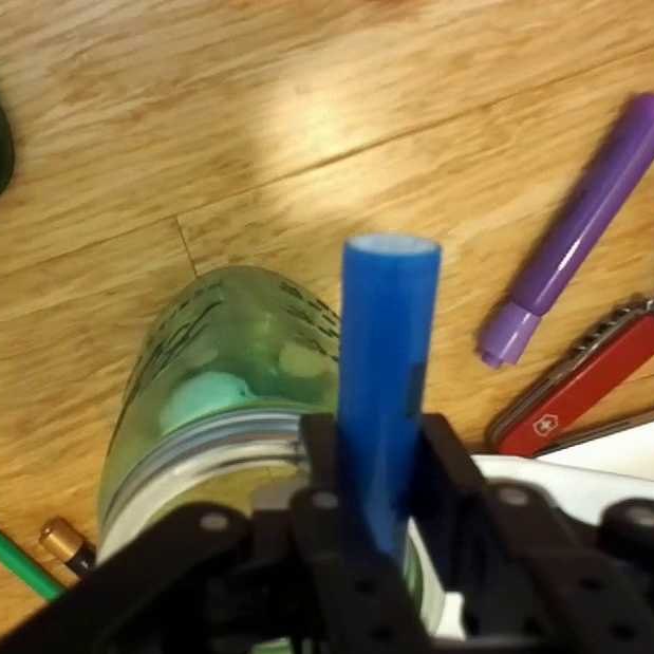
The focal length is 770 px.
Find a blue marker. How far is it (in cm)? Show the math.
Location: (390, 265)
Edge pixels: (339, 391), (422, 400)
Span in pixels = sqrt((422 - 339)^2 + (400 - 391)^2) = 83 px
Actual span: about 1.6 cm
Depth = focal length * actual span / span in pixels = 770 * 1.6 / 83 = 14.8 cm
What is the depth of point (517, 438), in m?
0.342
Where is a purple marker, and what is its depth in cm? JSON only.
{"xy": [653, 117], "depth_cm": 29.3}
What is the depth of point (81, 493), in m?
0.364
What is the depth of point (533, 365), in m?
0.344
